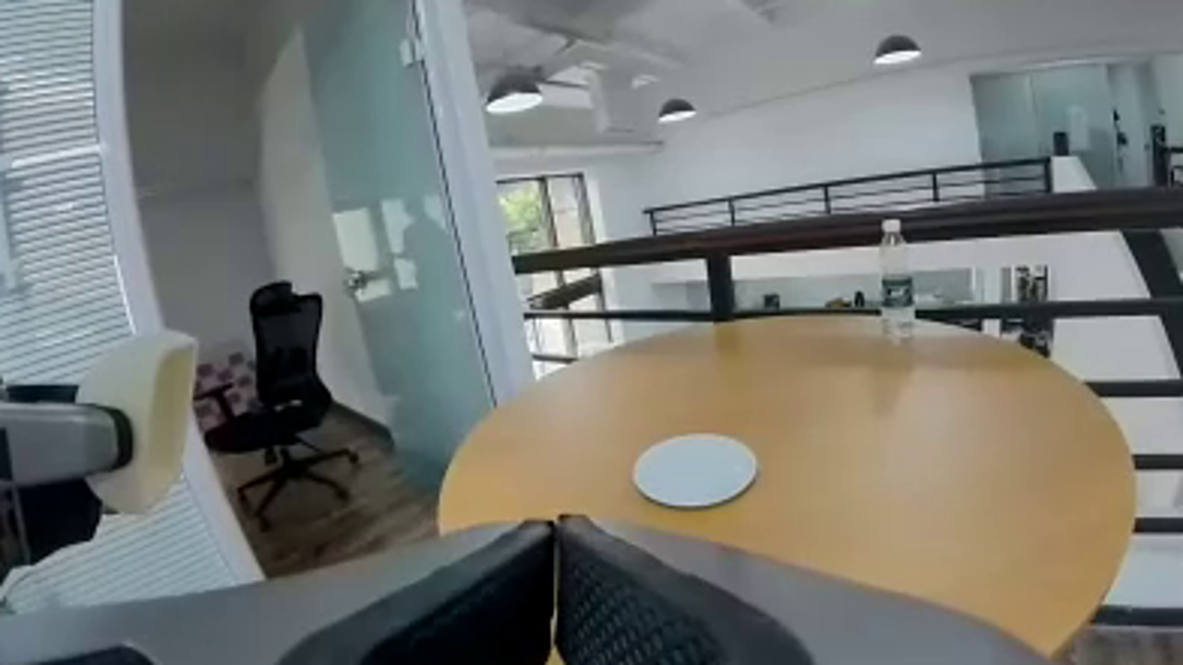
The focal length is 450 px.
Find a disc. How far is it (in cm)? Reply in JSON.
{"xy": [693, 467], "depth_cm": 54.7}
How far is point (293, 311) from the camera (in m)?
2.233
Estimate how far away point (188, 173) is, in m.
3.062
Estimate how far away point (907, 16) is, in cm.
422.9
